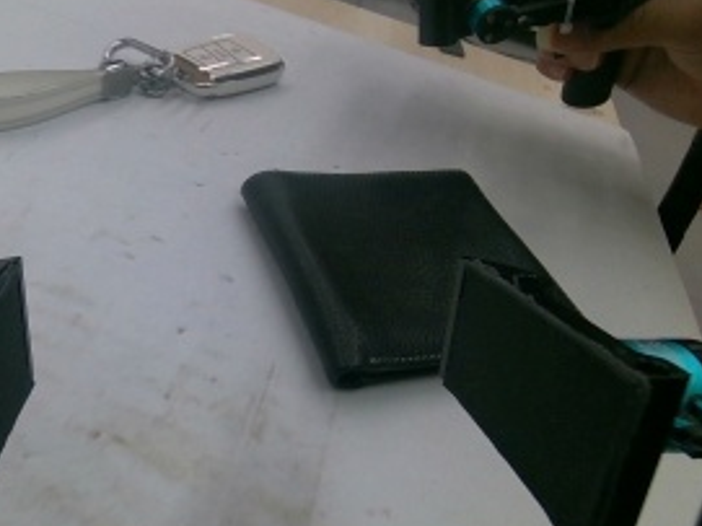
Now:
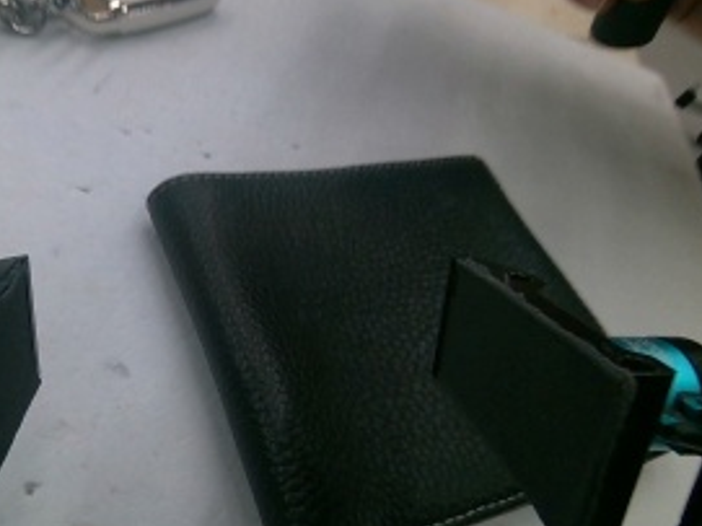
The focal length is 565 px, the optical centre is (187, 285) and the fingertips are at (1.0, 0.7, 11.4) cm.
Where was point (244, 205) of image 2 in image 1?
[304, 189]
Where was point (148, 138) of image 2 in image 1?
[238, 158]
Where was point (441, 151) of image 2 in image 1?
[438, 167]
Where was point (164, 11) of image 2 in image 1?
[244, 82]
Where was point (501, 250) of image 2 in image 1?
[486, 235]
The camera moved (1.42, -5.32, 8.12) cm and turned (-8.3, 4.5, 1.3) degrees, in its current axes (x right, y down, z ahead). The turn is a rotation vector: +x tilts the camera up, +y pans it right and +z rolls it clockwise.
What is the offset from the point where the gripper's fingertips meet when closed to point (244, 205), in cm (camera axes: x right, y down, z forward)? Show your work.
In image 1: (304, 189)
Lens distortion: small
Corrected for the turn = (304, 189) rotated by (8.3, -4.5, -1.3) degrees = (258, 102)
Parallax in y = 102 - 205 = -103 px
Pixels from centre = 102 - 285 = -183 px
Depth = (focal length * move down - pixels from centre * move ahead) / parallax = (565 * (-5.32) - (-183) * 8.12) / (-103) = (-3005.8 - (-1485.96)) / (-103) = -1519.84 / (-103) = 14.8 cm
Right of the camera = (x - centre x) * depth / focal length = (244 - 187) * 14.8 / 565 = 1.5 cm
Down from the camera = (y - centre y) * depth / focal length = (205 - 285) * 14.8 / 565 = -2.1 cm
Offset = (right, down, depth) - fingertips = (1.5, -2.1, 14.8) - (1.0, 0.7, 11.4) = (0.5, -2.8, 3.4) cm
Between the fingers? no
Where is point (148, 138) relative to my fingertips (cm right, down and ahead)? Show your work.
In image 1: (238, 158)
Lens distortion: small
Corrected for the turn = (238, 158) rotated by (8.3, -4.5, -1.3) degrees = (191, 68)
Parallax in y = 68 - 138 = -70 px
Pixels from centre = 68 - 285 = -217 px
Depth = (focal length * move down - pixels from centre * move ahead) / parallax = (565 * (-5.32) - (-217) * 8.12) / (-70) = (-3005.8 - (-1762.04)) / (-70) = -1243.76 / (-70) = 17.8 cm
Right of the camera = (x - centre x) * depth / focal length = (148 - 187) * 17.8 / 565 = -1.2 cm
Down from the camera = (y - centre y) * depth / focal length = (138 - 285) * 17.8 / 565 = -4.6 cm
Offset = (right, down, depth) - fingertips = (-1.2, -4.6, 17.8) - (1.0, 0.7, 11.4) = (-2.2, -5.3, 6.4) cm
Between the fingers? no
